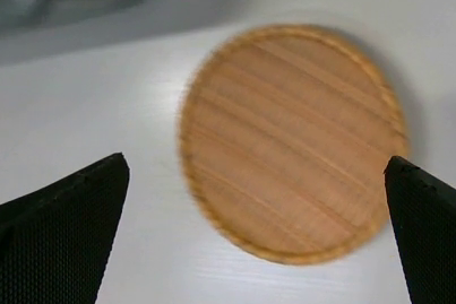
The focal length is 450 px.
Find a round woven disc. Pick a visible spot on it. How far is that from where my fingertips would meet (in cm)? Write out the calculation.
Where the fingertips would meet: pixel (254, 165), depth ≈ 14.9 cm
Round woven disc: pixel (291, 132), depth ≈ 33.7 cm
Ahead = object depth − fingertip depth = 33.7 − 14.9 = 18.8 cm
Right of the fingertips ≈ 2.0 cm
Down from the fingertips ≈ 0.0 cm
Distance = √(ahead² + right² + down²) = √(18.8² + 2.0² + 0.0²) = 18.9 cm
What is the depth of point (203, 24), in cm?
37.1
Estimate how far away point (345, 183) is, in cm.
32.3
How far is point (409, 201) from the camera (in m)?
0.124
